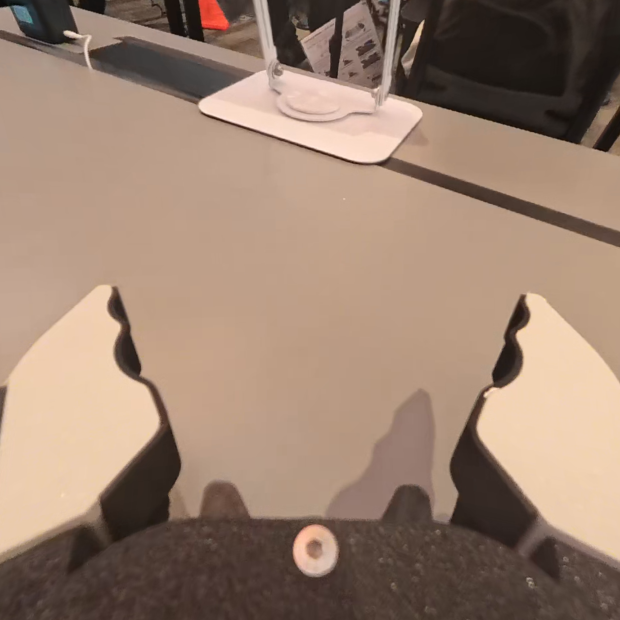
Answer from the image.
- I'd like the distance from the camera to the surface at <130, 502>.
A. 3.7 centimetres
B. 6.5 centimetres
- B. 6.5 centimetres
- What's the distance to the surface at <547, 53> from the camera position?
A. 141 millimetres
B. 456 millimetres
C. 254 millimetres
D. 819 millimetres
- D. 819 millimetres
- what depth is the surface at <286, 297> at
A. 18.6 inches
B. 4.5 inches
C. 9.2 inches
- C. 9.2 inches
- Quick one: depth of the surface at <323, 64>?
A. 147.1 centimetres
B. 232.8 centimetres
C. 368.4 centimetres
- A. 147.1 centimetres
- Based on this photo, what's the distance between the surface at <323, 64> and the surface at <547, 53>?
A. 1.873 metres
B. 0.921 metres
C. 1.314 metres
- B. 0.921 metres
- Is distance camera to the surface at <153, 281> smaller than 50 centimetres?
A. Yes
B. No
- A. Yes
